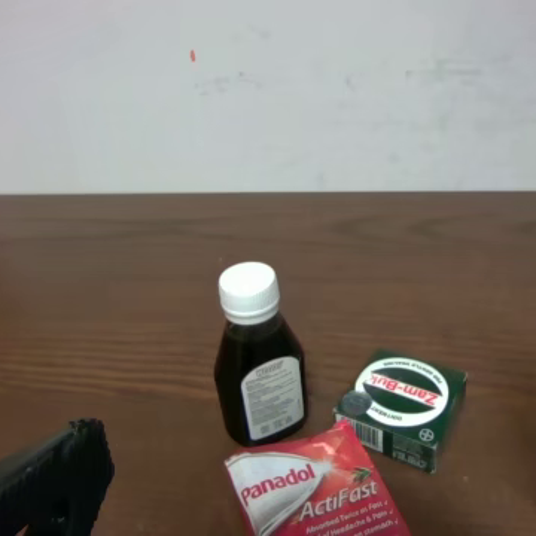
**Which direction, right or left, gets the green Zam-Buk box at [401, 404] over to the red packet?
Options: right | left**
left

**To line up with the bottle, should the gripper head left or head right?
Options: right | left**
left

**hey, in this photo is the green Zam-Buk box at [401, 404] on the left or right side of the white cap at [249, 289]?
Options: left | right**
right

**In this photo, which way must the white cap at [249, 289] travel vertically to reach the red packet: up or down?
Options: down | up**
down

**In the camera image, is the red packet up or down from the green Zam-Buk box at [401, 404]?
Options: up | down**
down

